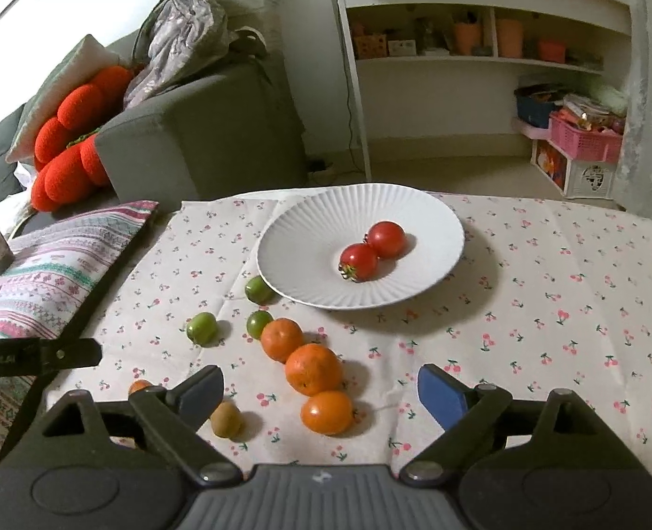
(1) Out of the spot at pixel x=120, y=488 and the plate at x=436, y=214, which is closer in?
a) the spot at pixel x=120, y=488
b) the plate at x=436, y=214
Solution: a) the spot at pixel x=120, y=488
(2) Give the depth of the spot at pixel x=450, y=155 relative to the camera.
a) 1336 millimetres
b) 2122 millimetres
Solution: a) 1336 millimetres
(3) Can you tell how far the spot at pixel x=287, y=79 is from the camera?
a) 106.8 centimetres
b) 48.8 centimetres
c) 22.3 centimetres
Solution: a) 106.8 centimetres
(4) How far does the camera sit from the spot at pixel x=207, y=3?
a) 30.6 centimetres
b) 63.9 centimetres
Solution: b) 63.9 centimetres
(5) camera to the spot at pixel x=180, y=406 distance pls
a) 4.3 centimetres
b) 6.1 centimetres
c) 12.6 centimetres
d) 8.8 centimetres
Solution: d) 8.8 centimetres
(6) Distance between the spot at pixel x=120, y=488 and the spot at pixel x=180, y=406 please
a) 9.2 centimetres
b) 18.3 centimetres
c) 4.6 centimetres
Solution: c) 4.6 centimetres
